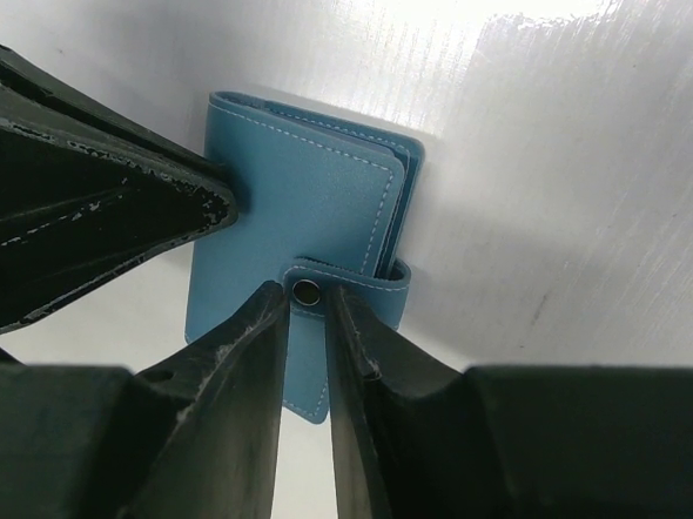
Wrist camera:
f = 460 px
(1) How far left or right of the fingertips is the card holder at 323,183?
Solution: right: 0.006 m
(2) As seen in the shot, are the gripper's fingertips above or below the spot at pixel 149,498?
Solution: above
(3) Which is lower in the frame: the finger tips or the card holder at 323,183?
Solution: the finger tips
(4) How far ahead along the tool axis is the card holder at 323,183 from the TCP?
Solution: 0.024 m
